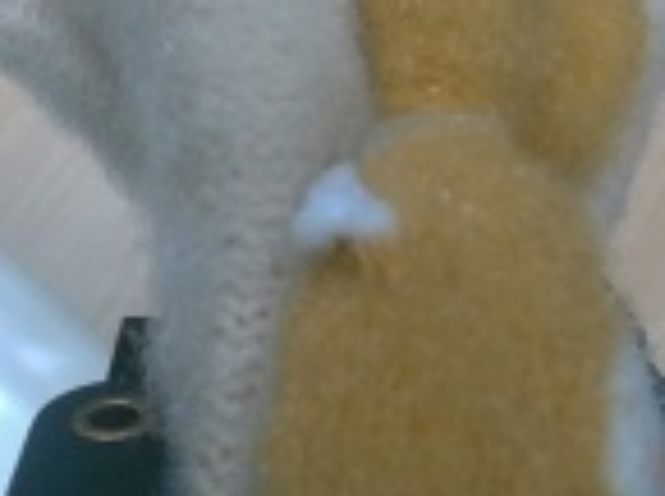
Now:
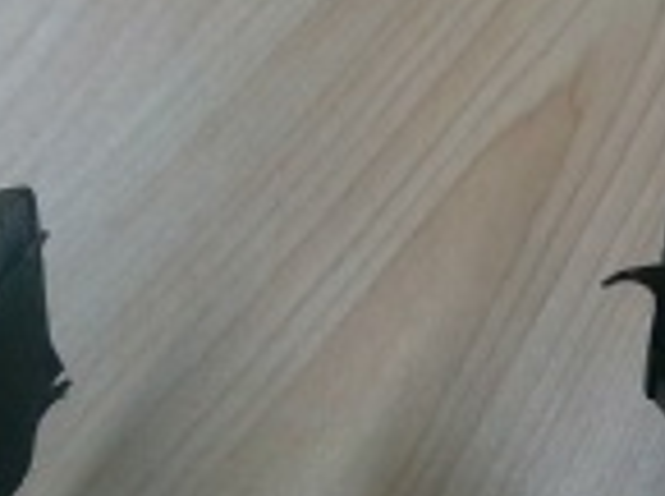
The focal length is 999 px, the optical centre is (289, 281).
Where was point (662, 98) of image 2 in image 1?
out of view
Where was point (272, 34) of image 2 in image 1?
out of view
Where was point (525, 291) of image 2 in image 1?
out of view
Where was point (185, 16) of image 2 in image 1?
out of view
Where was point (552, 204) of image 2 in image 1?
out of view
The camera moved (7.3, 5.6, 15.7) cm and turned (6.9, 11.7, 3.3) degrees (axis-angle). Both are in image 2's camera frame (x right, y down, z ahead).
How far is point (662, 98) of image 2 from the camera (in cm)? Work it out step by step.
Same point in image 1: out of view, so can't triangulate
Estimated depth ≈ 15.5 cm
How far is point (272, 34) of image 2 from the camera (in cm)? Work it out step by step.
Same point in image 1: out of view, so can't triangulate
Estimated depth ≈ 15.0 cm
